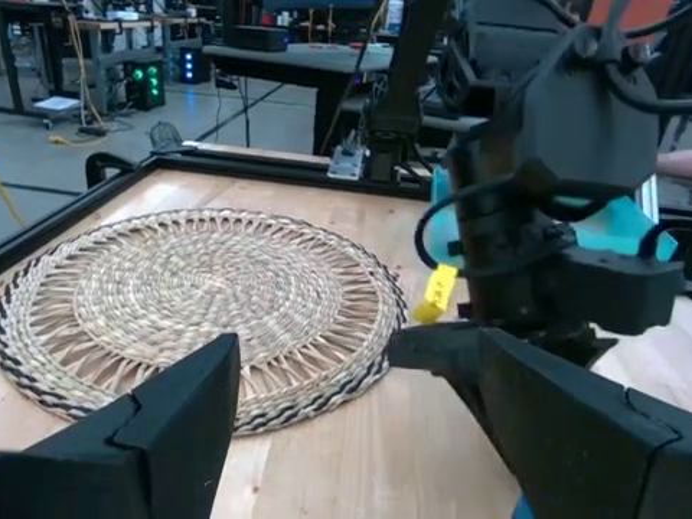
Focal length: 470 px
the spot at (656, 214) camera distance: 0.65 metres.
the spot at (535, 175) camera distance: 0.22 metres.
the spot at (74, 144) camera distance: 3.62 metres.
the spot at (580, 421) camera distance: 0.07 metres.
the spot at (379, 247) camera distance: 0.58 metres.
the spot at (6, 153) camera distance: 3.28 metres.
